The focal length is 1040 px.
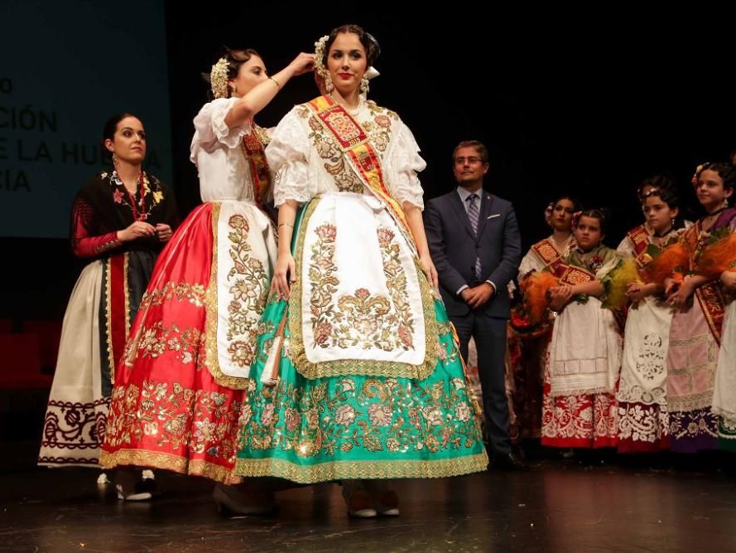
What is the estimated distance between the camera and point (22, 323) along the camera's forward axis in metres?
7.86

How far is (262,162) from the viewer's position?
147 inches

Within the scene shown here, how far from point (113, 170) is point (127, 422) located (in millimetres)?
1449

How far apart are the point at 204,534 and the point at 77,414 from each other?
65.5 inches

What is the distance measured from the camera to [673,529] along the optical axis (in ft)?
9.12

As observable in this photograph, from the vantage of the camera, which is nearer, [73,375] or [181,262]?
[181,262]

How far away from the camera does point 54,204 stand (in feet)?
22.6

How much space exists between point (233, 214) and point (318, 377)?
2.74 ft

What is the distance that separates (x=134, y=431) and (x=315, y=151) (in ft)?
3.63

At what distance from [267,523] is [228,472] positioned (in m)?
0.28

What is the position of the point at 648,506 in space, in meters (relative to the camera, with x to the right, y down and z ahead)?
(0.89, 0.73, 3.30)

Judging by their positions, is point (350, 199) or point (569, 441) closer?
point (350, 199)

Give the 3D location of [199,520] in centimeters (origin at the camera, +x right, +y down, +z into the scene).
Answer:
(-52, 75, 321)

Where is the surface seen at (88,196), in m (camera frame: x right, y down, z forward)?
(-1.18, -0.34, 4.40)

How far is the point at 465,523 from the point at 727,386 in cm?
197

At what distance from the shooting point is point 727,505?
3.32m

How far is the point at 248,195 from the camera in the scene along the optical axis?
374 cm

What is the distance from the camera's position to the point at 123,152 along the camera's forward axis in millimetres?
4433

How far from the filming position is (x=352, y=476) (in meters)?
2.91

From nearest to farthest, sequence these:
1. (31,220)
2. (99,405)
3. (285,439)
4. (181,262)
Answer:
(285,439), (181,262), (99,405), (31,220)

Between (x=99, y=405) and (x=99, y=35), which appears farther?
(x=99, y=35)

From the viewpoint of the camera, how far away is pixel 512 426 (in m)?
5.96

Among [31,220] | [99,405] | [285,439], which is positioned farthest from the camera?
[31,220]
